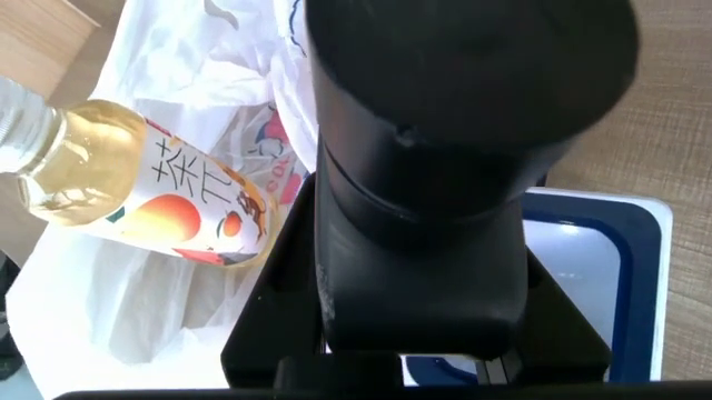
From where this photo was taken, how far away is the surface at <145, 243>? 21.4 centimeters.
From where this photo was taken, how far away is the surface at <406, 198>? 5.2 centimeters.
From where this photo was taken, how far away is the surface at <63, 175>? 16.8 centimeters.
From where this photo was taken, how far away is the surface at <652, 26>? 23.3 centimeters.
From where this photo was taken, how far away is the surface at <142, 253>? 32.6 centimeters.
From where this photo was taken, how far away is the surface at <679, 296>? 17.3 centimeters.
